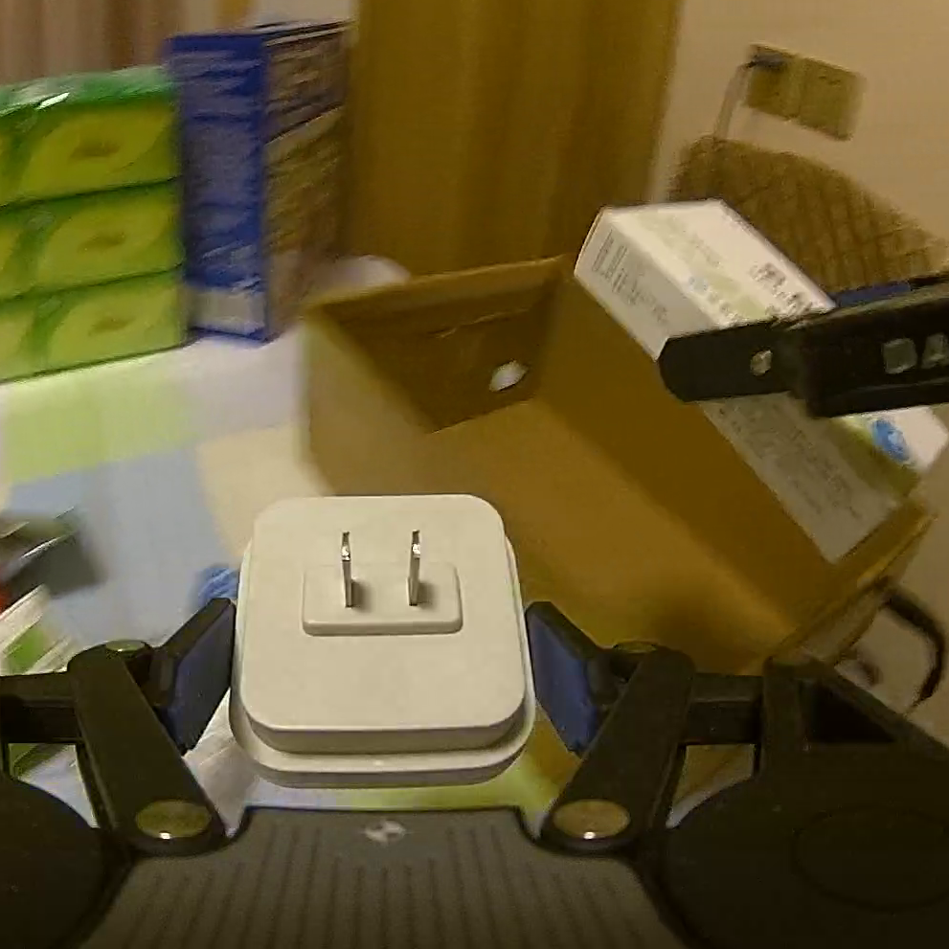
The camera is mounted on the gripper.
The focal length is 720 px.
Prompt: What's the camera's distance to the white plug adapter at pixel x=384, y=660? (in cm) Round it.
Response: 13cm

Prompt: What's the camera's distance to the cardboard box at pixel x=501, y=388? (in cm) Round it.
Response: 57cm

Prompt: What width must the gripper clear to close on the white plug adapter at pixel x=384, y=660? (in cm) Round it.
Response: 6cm

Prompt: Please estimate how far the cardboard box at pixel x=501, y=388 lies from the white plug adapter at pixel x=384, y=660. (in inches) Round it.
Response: 18in

